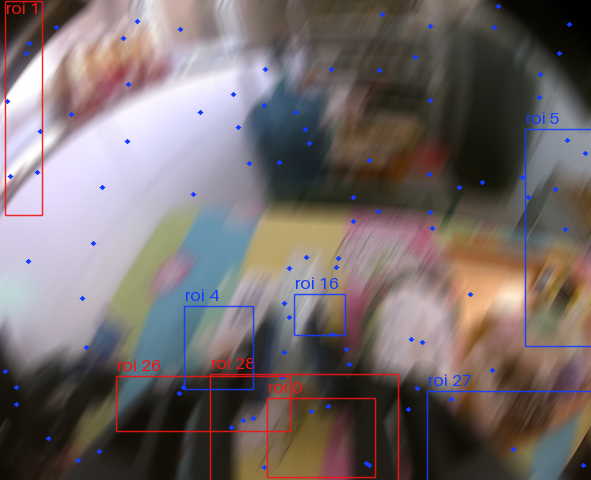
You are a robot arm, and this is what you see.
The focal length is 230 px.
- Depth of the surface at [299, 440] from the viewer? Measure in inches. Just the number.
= 6.0
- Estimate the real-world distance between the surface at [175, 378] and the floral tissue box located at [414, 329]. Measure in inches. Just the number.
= 6.0
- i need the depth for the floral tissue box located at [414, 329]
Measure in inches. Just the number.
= 5.6
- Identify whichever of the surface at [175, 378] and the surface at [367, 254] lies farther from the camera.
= surface at [367, 254]
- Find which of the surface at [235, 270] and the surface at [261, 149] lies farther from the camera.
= surface at [261, 149]
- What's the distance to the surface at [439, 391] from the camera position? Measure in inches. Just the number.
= 2.1
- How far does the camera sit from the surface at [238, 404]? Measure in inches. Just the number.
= 2.5
